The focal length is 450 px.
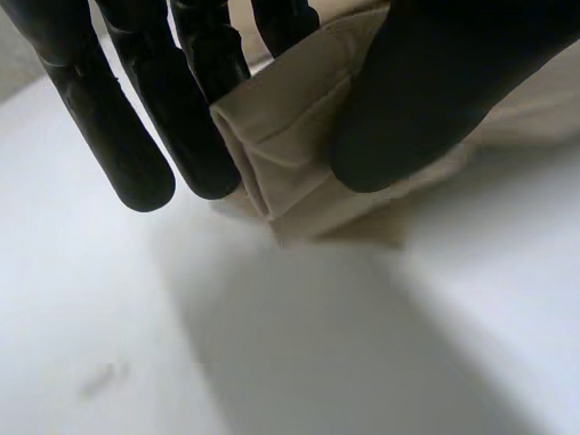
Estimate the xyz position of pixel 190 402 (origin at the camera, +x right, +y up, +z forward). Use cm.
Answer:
(-4.0, -7.4, 17.8)

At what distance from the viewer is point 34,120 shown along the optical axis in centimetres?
50.1

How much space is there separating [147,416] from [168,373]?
0.059 ft

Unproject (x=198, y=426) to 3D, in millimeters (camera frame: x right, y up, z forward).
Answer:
(-35, -79, 170)

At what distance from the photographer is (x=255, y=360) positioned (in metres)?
0.179

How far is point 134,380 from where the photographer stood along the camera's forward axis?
195 millimetres

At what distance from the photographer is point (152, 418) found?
179mm

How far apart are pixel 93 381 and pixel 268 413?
0.091m

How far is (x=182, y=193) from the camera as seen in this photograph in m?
0.277

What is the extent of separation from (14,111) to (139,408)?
1.735ft

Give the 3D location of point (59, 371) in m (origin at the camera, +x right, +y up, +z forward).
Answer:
(-0.113, -0.075, 0.214)

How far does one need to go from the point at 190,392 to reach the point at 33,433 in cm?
8.0

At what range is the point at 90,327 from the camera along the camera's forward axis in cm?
22.7

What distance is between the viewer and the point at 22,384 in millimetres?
218

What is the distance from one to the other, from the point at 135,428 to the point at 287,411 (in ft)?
0.216

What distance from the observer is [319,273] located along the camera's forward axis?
0.196 metres

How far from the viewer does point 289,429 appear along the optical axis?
0.158 meters
